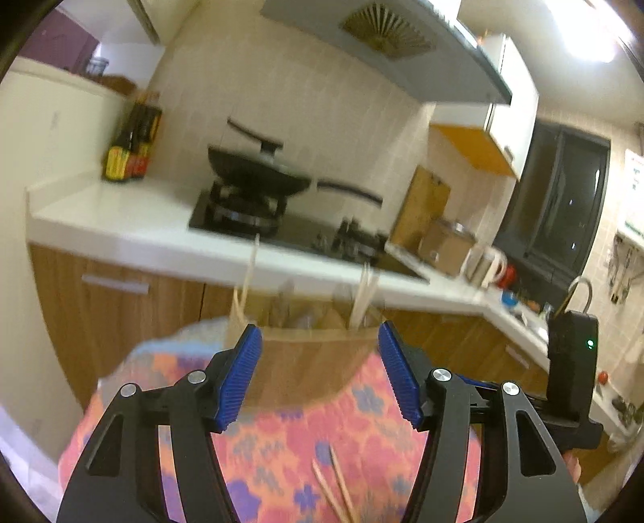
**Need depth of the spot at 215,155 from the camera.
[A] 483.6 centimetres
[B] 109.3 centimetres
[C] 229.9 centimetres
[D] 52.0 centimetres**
[D]

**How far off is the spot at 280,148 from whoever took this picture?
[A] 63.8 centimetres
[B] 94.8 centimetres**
[A]

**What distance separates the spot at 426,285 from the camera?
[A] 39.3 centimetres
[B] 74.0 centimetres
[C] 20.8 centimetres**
[B]

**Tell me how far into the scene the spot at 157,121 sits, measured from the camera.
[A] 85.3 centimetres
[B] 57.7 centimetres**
[B]

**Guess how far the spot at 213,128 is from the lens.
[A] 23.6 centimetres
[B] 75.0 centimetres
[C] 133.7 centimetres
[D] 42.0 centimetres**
[B]

